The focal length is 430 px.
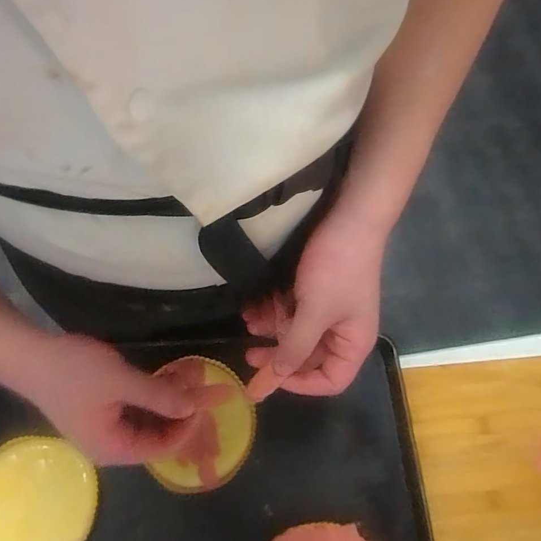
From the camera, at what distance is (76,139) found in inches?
7.13

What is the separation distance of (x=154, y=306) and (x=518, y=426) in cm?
46.8

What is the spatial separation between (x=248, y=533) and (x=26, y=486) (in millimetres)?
270

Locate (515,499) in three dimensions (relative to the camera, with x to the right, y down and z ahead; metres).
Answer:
(0.277, 0.267, 0.560)

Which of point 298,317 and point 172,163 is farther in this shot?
point 298,317

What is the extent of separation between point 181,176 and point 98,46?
6.2cm

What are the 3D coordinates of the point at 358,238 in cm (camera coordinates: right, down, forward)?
(5.8, -2.3, 31.4)

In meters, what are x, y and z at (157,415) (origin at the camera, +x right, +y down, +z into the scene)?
(-0.089, 0.111, 0.321)

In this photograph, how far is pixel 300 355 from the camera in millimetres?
333

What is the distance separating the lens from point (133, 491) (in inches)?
20.88

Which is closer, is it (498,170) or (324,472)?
(324,472)

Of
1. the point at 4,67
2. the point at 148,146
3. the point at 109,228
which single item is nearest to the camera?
the point at 4,67

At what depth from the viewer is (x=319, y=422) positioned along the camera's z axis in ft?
1.873

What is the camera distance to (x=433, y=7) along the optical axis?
11.62 inches

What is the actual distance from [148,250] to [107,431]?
139 millimetres

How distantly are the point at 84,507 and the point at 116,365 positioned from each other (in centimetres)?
27.8

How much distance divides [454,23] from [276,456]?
0.482 meters

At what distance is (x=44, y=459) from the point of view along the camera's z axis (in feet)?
1.615

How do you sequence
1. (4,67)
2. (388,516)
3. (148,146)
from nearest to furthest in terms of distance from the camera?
(4,67)
(148,146)
(388,516)

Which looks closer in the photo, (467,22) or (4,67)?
(4,67)

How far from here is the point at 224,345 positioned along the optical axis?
537 mm

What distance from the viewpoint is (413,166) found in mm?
315

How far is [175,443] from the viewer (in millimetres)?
321
